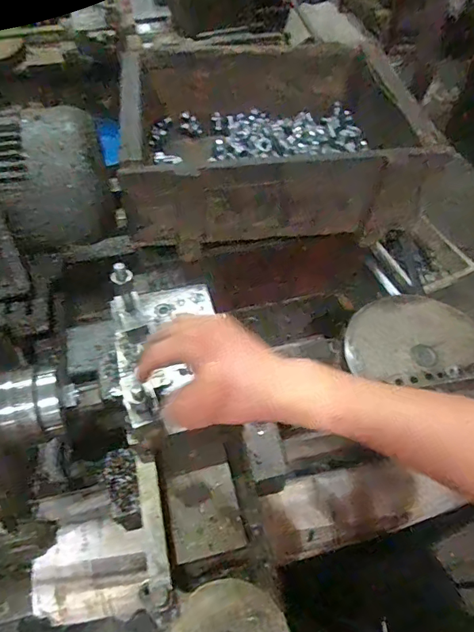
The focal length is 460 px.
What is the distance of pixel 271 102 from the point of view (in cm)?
75.8

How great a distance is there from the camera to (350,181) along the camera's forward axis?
0.561m

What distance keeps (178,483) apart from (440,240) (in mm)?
647

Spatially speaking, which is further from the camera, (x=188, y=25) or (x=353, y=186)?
(x=188, y=25)

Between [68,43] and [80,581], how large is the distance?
1.071 metres

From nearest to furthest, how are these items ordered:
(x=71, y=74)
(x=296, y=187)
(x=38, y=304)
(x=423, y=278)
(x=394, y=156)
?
(x=394, y=156)
(x=296, y=187)
(x=38, y=304)
(x=423, y=278)
(x=71, y=74)

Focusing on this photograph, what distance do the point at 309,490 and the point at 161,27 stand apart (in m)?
1.201

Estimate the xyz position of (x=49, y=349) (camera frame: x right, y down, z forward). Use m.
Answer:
(-0.298, 0.053, 0.724)

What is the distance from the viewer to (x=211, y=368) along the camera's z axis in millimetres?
313

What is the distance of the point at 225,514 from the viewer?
428mm

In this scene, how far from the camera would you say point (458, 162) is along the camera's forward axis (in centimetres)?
77.6

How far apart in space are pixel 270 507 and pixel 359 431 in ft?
0.967

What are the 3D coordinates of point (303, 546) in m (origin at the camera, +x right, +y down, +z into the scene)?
(0.082, 0.284, 0.561)

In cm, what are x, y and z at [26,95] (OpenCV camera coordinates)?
(-49.0, -51.2, 106.1)

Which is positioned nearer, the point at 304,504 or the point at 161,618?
the point at 161,618

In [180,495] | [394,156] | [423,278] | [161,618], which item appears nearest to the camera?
[161,618]

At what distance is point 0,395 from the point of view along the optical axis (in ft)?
1.286

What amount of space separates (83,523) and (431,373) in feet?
1.491

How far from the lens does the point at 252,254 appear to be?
2.407 feet

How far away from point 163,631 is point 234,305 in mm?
466

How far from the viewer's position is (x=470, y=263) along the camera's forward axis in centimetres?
79.1

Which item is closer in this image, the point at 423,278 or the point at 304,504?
the point at 304,504

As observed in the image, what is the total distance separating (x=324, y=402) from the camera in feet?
1.044
